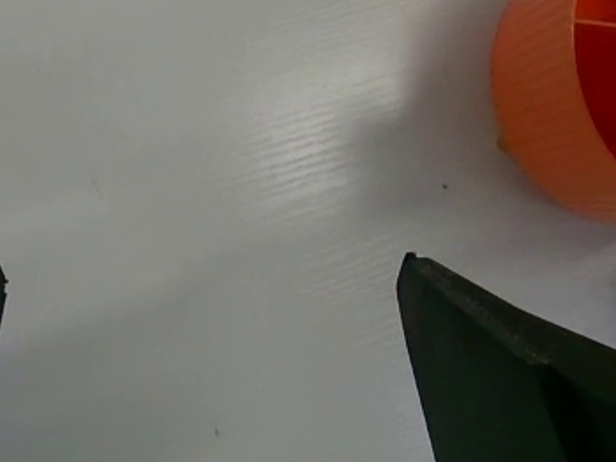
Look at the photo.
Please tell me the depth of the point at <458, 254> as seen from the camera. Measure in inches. 14.0 in, roughly.
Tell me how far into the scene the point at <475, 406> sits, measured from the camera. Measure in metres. About 0.111 m.
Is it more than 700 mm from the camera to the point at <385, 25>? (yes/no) no
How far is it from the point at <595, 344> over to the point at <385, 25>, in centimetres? Estimated: 27.2 cm.
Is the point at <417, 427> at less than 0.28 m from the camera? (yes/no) no
